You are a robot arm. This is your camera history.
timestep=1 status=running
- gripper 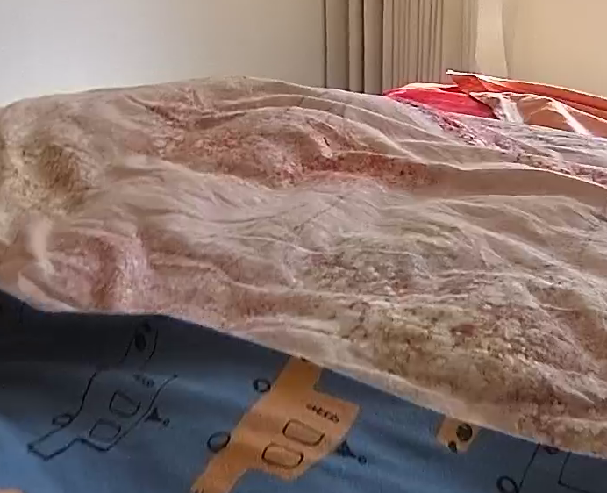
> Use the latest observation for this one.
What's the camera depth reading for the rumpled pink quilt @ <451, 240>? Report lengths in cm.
approximately 43.9 centimetres
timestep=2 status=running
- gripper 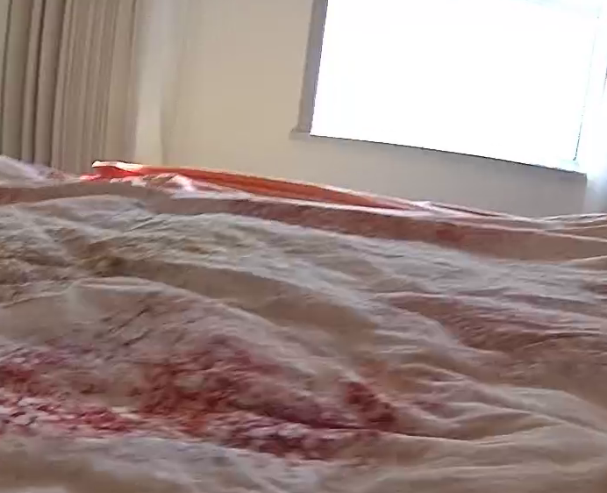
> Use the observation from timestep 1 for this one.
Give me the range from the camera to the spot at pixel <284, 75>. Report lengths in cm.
approximately 263.4 centimetres
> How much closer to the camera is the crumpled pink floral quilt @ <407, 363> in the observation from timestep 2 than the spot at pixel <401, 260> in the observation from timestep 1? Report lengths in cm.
10.3 centimetres
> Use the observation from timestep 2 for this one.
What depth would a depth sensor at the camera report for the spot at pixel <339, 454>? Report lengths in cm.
approximately 23.5 centimetres
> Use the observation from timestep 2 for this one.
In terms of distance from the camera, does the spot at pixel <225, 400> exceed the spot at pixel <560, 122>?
nope
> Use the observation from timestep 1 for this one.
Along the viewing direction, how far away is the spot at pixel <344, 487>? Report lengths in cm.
approximately 24.2 centimetres
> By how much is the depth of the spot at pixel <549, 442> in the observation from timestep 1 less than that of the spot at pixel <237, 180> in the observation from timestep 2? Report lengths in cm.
123.6 centimetres
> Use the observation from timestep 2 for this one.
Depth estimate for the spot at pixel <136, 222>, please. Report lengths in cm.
approximately 55.4 centimetres
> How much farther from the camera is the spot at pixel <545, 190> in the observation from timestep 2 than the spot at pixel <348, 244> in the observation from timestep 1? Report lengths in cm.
227.3 centimetres
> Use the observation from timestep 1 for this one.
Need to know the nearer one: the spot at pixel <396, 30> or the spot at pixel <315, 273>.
the spot at pixel <315, 273>
